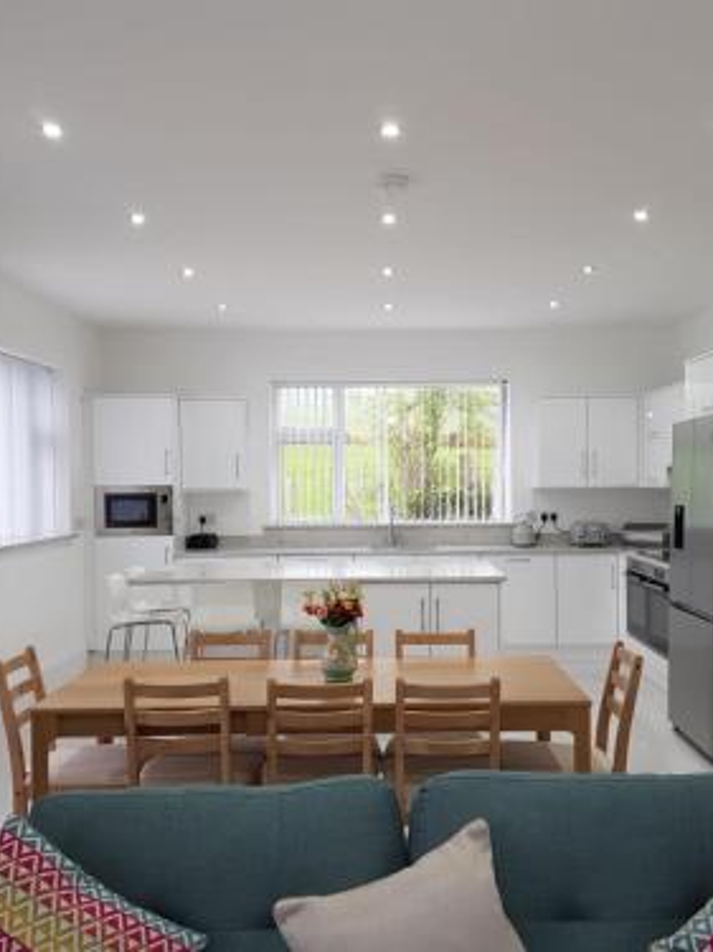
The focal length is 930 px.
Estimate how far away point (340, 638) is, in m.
3.35
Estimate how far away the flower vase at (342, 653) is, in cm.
335.9
